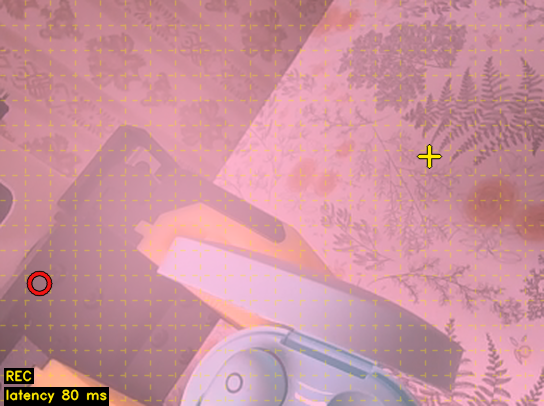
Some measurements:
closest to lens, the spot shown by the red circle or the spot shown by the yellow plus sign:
The spot shown by the red circle
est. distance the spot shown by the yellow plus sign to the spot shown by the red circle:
38 cm
